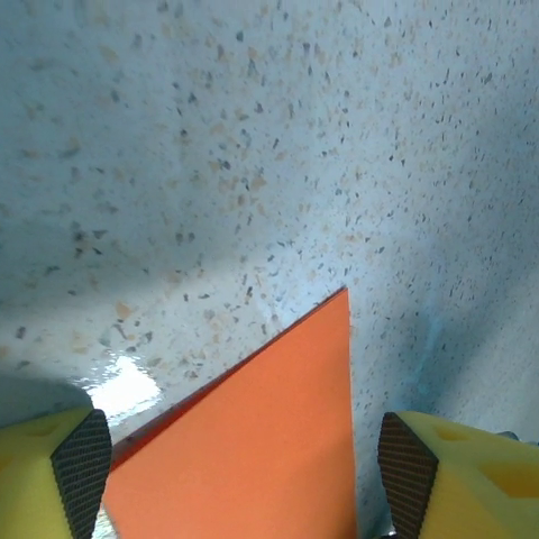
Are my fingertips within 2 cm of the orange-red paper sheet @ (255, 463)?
no
